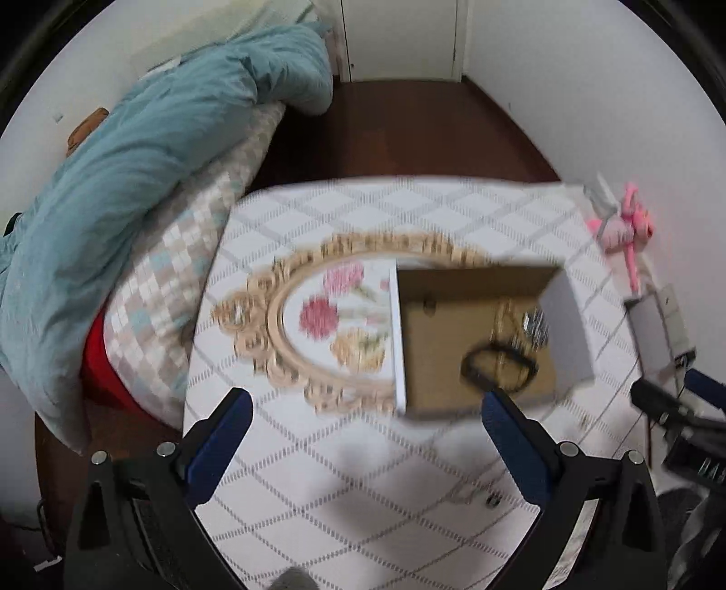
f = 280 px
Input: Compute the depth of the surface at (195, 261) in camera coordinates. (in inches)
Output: It's roughly 13.3 inches from the lens.
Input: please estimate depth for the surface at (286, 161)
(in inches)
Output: Its depth is about 43.5 inches.
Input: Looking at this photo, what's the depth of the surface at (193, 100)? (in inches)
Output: About 11.6 inches from the camera.
